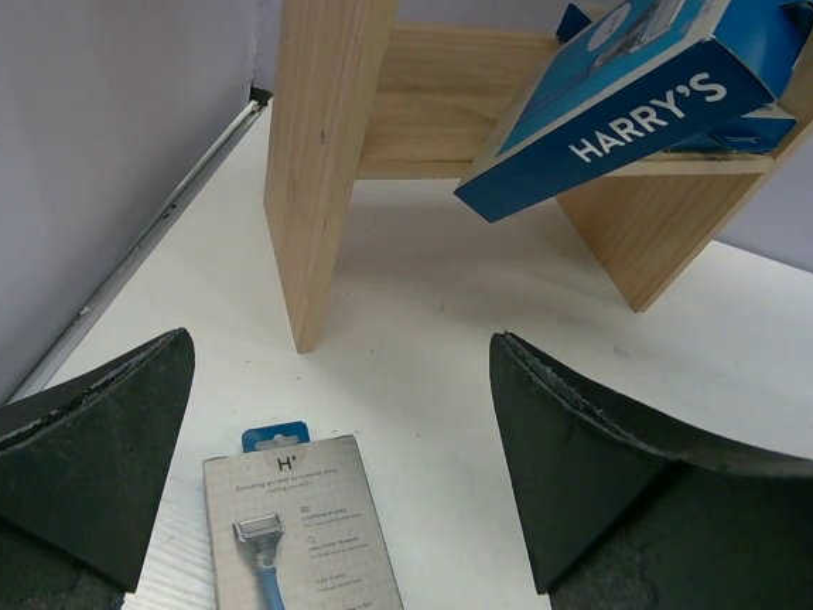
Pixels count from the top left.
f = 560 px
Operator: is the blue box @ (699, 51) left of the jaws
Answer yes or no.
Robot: No
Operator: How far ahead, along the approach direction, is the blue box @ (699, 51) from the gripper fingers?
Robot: 106 mm
